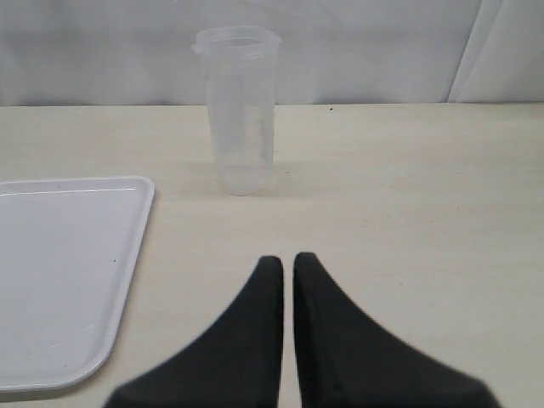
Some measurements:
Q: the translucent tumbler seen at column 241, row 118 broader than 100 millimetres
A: no
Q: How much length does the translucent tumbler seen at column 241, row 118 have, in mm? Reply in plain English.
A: From one end to the other, the translucent tumbler seen at column 241, row 118 is roughly 186 millimetres.
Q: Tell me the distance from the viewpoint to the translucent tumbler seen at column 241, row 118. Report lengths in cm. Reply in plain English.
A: The range from the camera to the translucent tumbler seen at column 241, row 118 is 43.9 centimetres.
